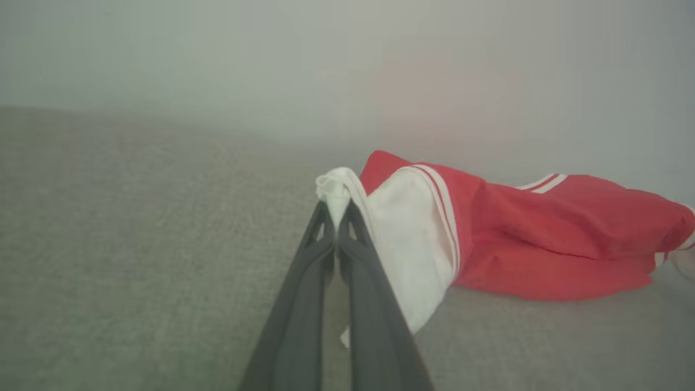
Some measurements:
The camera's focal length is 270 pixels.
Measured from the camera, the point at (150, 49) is 309 mm away.
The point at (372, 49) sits 295 mm from the camera.
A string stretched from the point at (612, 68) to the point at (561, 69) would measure 61 mm.
